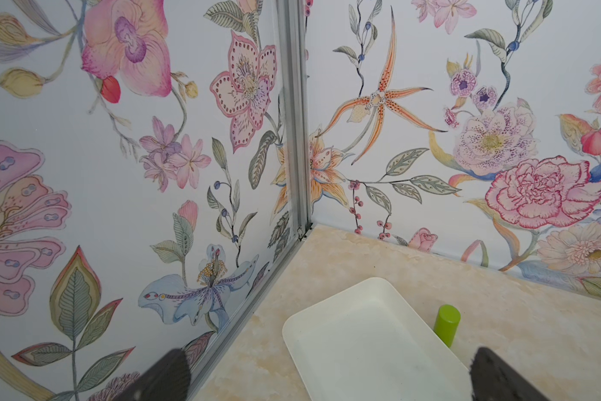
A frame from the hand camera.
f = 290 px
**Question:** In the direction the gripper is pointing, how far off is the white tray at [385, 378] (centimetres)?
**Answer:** 18.5

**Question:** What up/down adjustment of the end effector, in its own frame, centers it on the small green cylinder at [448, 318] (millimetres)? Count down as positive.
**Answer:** 230

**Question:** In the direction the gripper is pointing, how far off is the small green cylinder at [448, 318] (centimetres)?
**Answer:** 22.9

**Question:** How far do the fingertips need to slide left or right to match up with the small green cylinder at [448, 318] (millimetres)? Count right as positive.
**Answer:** 164

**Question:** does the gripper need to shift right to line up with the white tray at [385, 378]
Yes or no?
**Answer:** Yes

